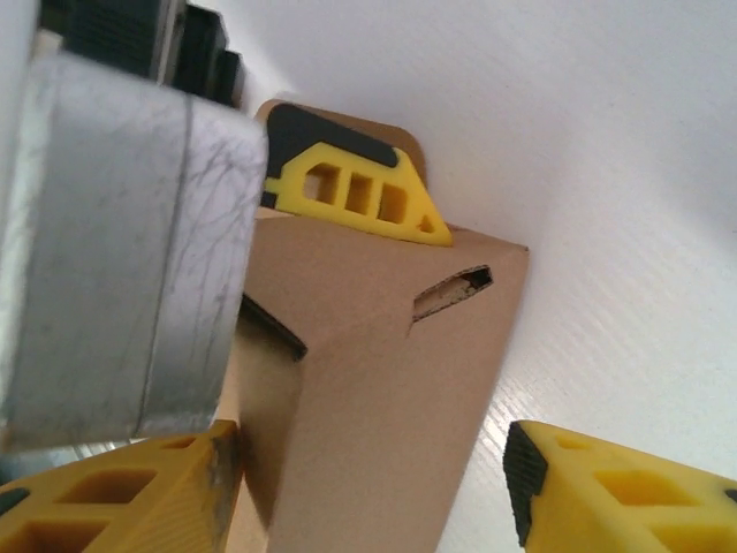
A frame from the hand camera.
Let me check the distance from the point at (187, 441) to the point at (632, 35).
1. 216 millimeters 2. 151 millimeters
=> 2. 151 millimeters
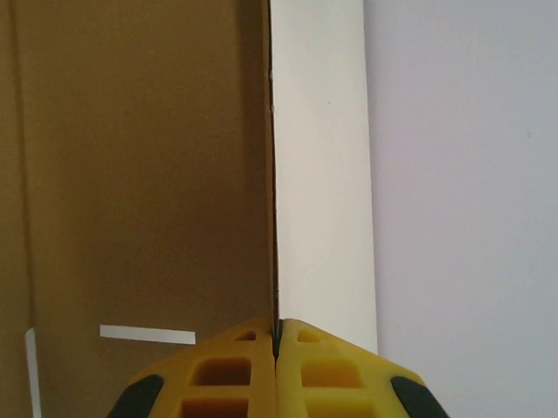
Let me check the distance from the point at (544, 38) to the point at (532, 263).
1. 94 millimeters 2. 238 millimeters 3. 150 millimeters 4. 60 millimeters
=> 2. 238 millimeters
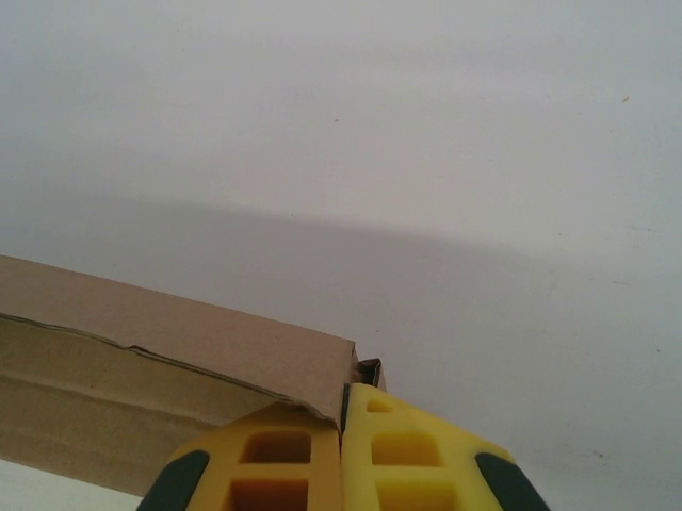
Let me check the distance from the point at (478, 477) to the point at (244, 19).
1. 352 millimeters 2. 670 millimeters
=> 1. 352 millimeters
